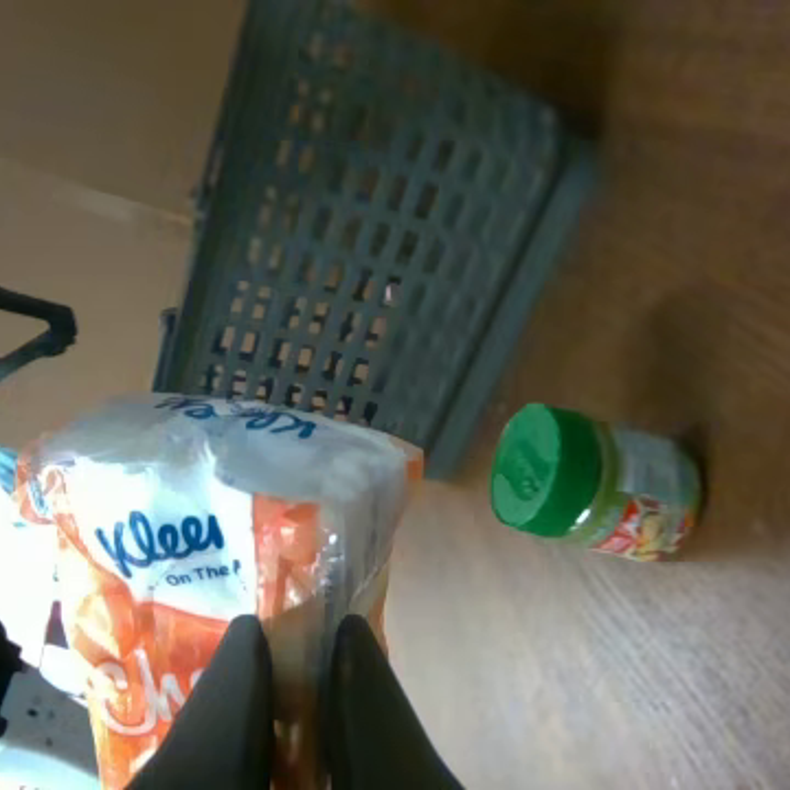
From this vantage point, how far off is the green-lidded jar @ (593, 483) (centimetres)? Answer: 33.6
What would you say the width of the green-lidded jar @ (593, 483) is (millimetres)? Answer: 59
